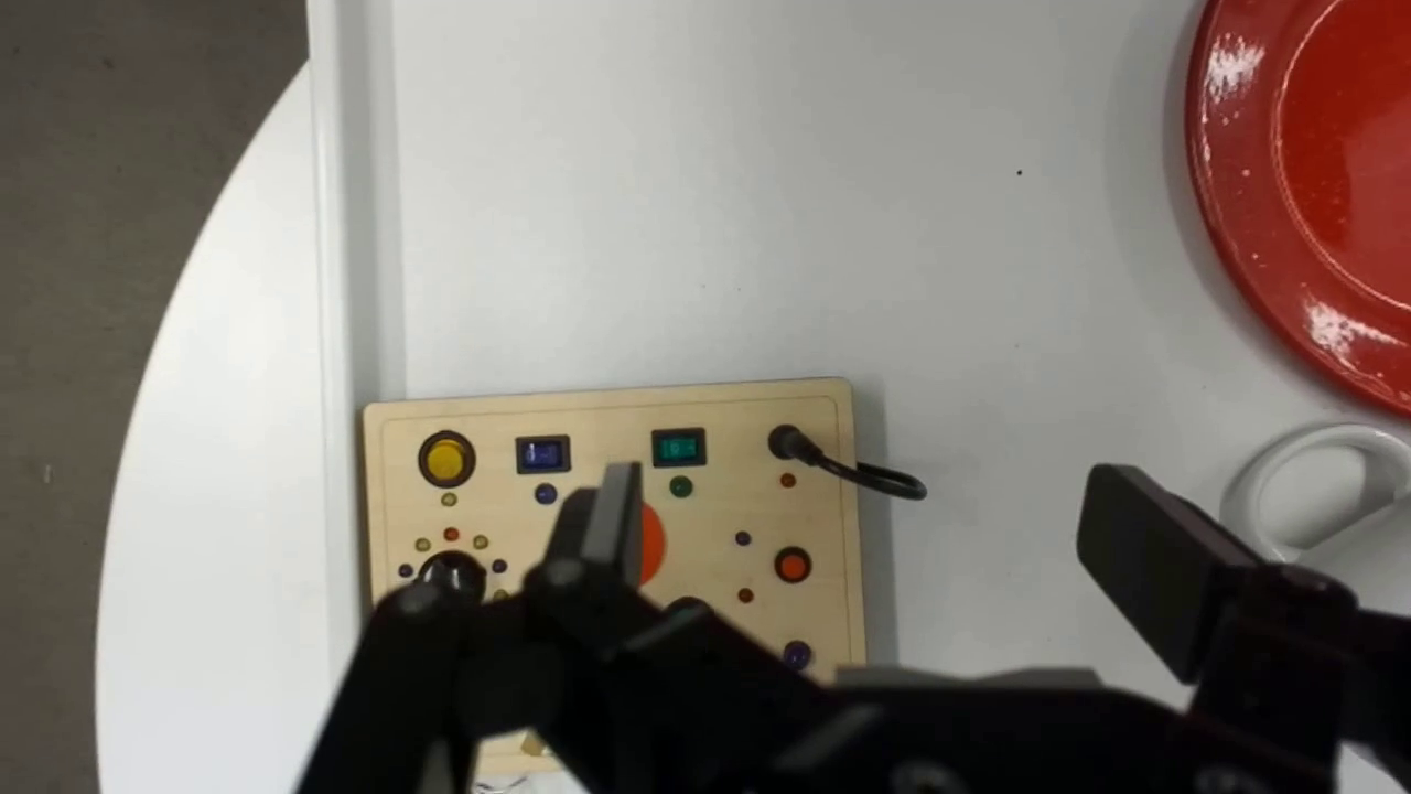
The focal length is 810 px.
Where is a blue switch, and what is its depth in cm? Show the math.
Pixel: (541, 453)
Endpoints: (517, 456), (569, 453)
Apparent size = sqrt((569 - 517)**2 + (456 - 453)**2) = 52 px
Physical size ~ 2.2 cm
Depth = focal length * physical size / apparent size = 810 * 2.2 / 52 = 34.3 cm
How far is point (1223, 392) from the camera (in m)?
0.34
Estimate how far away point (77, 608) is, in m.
1.19
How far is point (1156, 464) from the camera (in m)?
0.34
